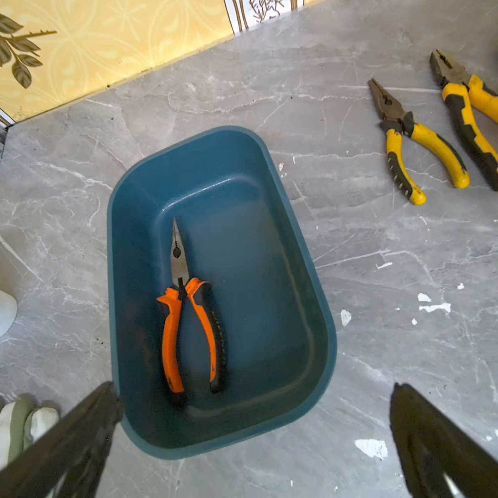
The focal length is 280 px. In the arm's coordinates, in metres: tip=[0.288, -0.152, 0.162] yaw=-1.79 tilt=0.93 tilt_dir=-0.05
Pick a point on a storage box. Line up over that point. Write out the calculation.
Storage box: pixel (125, 266)
Where the gripper would land: (289, 388)
Gap right in the image ≈ -0.141 m
Gap up in the image ≈ 0.096 m
Image right, in the arm's axes = (cos(yaw), sin(yaw)) = (cos(-1.79), sin(-1.79)) = (-0.217, -0.976)
Image up, in the arm's axes = (-sin(yaw), cos(yaw)) = (0.976, -0.217)
Move = gap right · image right + gap up · image up = -0.141 · (-0.217, -0.976) + 0.096 · (0.976, -0.217) = (0.124, 0.117) m
Target = tip + move = (0.288, -0.152) + (0.124, 0.117) = (0.412, -0.035) m
Distance to move = √(0.124² + 0.117²) = 0.170 m
Lined up before moving (within 0.02 m)? 0.170 ≥ 0.02, so no
